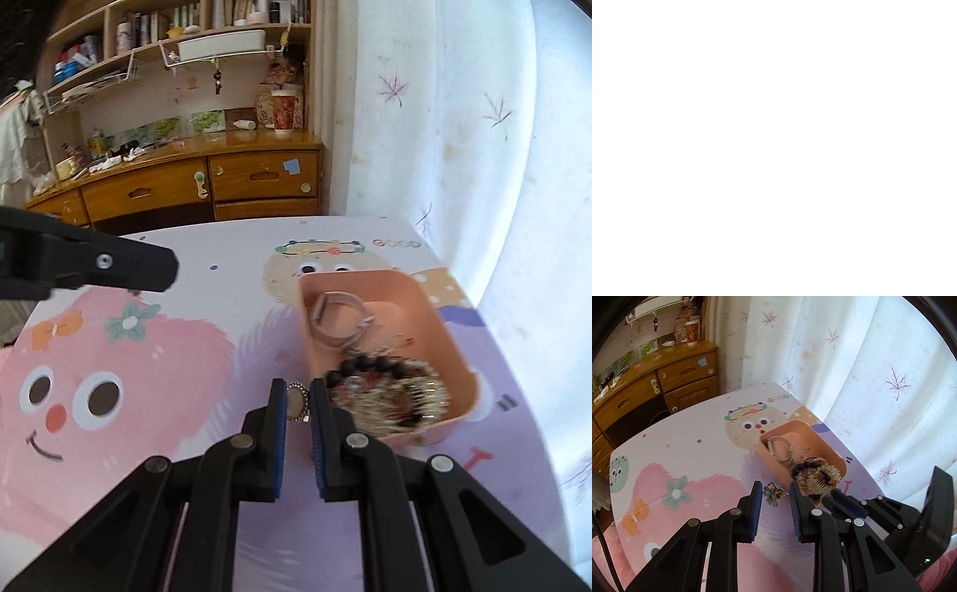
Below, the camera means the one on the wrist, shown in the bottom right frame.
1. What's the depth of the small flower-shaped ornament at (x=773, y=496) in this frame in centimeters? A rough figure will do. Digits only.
12
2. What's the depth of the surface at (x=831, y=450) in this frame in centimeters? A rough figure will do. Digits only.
30
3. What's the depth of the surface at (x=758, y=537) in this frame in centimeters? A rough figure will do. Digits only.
22
